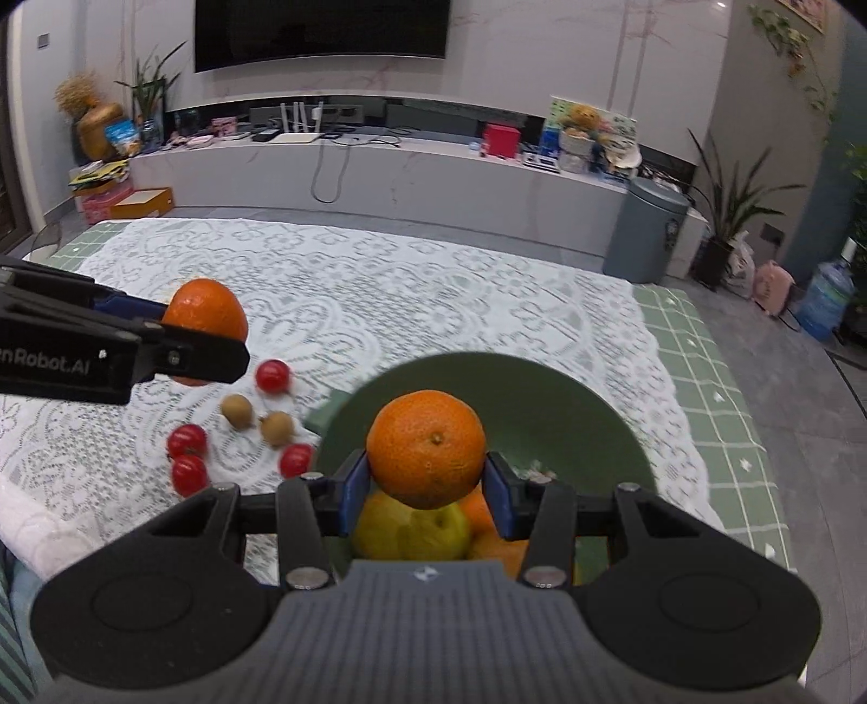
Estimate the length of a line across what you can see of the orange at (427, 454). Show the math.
True span ≈ 4.4 cm
Opposite edges: (415, 392), (438, 508)
Span in pixels = √((438 − 415)² + (508 − 392)²) = 118 px
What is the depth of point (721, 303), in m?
1.466
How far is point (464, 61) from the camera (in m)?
1.332
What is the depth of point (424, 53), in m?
1.267
